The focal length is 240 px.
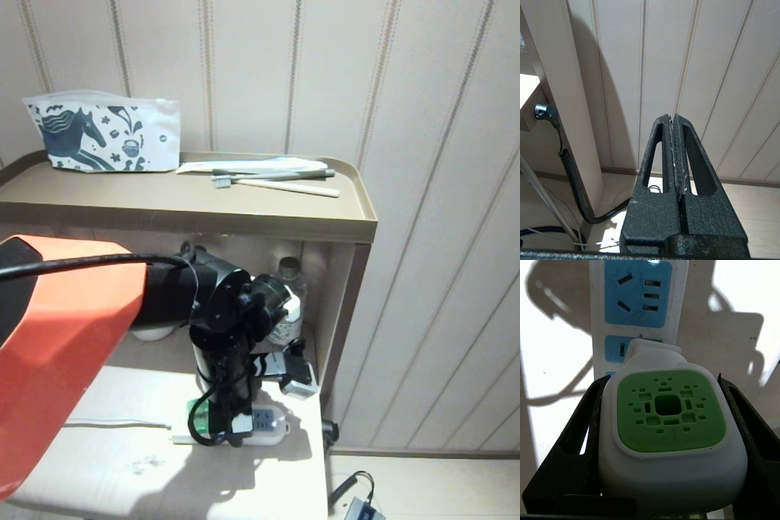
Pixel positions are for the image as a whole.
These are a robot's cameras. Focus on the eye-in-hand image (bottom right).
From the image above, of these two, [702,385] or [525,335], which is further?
[525,335]

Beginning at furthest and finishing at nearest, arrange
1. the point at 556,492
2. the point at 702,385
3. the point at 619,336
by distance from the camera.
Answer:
the point at 619,336, the point at 702,385, the point at 556,492

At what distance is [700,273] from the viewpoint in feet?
0.53

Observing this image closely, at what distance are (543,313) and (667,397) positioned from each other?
140mm

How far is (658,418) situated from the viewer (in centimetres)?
8.0

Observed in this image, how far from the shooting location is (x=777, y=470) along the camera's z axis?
70 mm

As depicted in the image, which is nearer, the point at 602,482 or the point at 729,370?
the point at 602,482

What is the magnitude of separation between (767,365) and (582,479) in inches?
7.03

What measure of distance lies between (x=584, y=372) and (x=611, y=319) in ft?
0.24

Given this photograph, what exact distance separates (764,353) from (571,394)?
0.557 ft

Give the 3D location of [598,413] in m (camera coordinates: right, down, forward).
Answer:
(-0.021, 0.009, 0.093)

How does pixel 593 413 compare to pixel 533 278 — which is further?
pixel 533 278

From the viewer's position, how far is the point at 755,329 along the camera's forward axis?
180 mm

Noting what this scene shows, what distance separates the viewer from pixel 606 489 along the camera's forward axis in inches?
2.89

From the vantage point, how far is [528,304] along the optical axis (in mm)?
174

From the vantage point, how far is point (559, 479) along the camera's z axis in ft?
0.22

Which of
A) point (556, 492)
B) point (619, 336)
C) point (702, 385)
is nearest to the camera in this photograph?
point (556, 492)

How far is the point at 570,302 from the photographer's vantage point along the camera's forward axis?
0.17m

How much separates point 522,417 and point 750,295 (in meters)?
0.23

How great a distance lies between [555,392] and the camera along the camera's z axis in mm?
217

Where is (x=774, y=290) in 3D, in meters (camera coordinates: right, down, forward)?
(0.086, -0.069, 0.165)

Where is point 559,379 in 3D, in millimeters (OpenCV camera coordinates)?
(-82, -9, 209)
